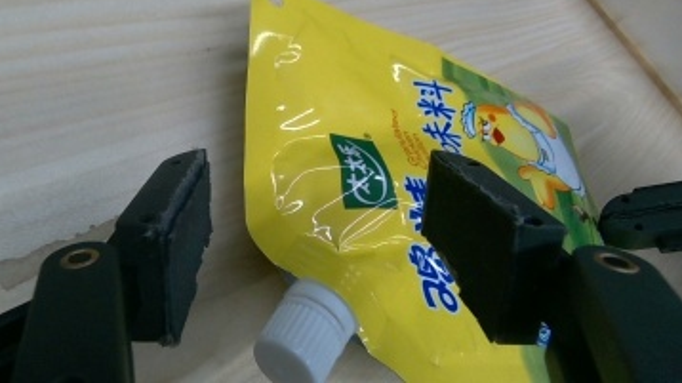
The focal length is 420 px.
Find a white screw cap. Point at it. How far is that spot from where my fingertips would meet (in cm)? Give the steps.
Where the fingertips would meet: pixel (317, 182), depth ≈ 11.4 cm
White screw cap: pixel (303, 342), depth ≈ 10.6 cm
Forward = object depth - fingertip depth = 10.6 - 11.4 = -0.8 cm
Right of the fingertips ≈ -0.4 cm
Down from the fingertips ≈ 4.1 cm
Distance = √(forward² + right² + down²) = √((-0.8)² + (-0.4)² + 4.1²) = 4.2 cm
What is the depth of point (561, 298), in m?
0.068
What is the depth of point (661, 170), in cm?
27.6
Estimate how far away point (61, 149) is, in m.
0.136
